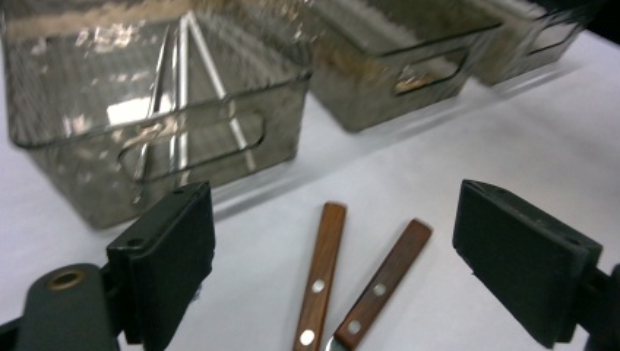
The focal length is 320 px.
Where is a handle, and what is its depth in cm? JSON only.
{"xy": [309, 332], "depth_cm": 16.4}
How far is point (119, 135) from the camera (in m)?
0.15
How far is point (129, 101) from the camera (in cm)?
27.1
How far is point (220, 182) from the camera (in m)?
0.22
